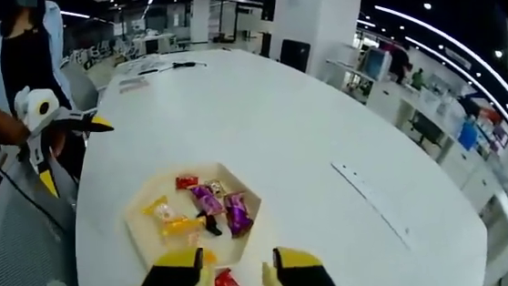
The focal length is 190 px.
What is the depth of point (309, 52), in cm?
230.8
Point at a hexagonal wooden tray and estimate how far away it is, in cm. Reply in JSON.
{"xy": [150, 246], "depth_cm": 24.3}
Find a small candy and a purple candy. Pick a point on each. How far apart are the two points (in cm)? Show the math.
Small candy: pixel (239, 223), depth ≈ 27.4 cm
Purple candy: pixel (209, 203), depth ≈ 28.7 cm
Offset across the image ≈ 5.4 cm
Depth offset = 28.7 − 27.4 = 1.3 cm
Distance = √(offset across the image² + depth offset²) = √(5.4² + 1.3²) = 5.6 cm
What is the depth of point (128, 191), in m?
0.325
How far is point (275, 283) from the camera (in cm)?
7.3
